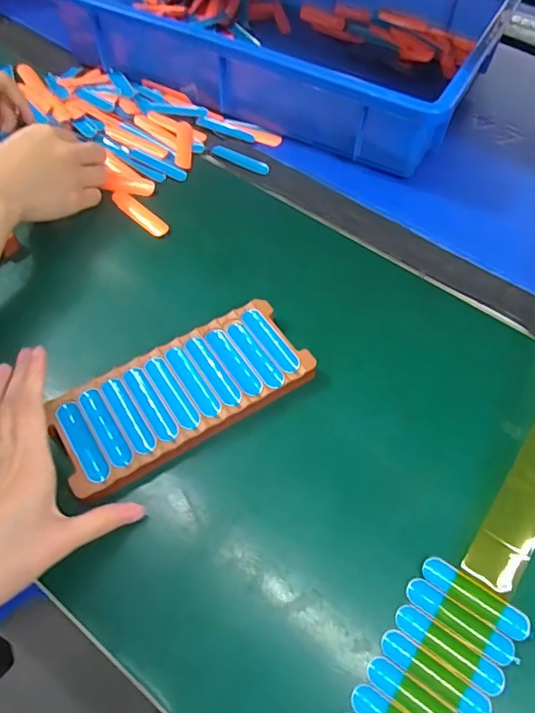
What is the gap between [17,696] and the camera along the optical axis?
0.736 metres

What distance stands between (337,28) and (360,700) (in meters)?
0.708

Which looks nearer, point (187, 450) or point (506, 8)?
point (187, 450)

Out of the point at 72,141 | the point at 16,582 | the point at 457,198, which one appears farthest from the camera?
the point at 457,198

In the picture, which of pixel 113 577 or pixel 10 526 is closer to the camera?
pixel 10 526

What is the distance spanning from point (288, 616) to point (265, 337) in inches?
7.19

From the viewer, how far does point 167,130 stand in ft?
1.696

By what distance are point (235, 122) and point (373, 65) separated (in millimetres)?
199

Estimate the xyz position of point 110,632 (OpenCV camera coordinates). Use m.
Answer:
(-0.087, 0.154, 0.277)

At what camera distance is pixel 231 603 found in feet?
0.924

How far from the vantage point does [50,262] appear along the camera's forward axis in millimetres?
436

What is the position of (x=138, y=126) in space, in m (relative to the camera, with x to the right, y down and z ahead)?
(-0.126, -0.226, 0.516)

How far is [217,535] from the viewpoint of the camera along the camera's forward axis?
0.991 feet

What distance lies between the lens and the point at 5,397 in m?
0.305

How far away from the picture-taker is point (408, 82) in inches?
23.42

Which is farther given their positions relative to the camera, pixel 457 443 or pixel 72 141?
pixel 72 141

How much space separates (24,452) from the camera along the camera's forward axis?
0.889 feet

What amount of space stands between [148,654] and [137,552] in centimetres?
5.5

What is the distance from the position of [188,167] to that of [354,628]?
418 mm

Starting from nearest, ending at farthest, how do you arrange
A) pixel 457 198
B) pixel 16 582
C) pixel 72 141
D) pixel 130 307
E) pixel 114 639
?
pixel 16 582
pixel 114 639
pixel 130 307
pixel 72 141
pixel 457 198

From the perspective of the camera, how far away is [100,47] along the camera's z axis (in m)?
0.555

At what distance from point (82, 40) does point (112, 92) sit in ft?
0.265

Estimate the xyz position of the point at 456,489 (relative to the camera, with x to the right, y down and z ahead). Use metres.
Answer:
(0.120, 0.085, 0.313)
